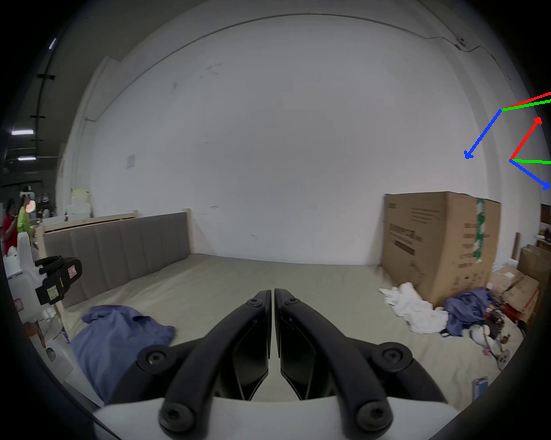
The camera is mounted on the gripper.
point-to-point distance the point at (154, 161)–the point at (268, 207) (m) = 1.367
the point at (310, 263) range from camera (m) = 1.133
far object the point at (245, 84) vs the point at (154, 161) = point at (154, 161)
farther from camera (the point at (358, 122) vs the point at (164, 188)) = point at (164, 188)
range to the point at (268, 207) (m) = 1.150
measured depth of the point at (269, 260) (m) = 1.201
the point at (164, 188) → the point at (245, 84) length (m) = 1.234
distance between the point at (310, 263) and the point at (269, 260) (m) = 0.305
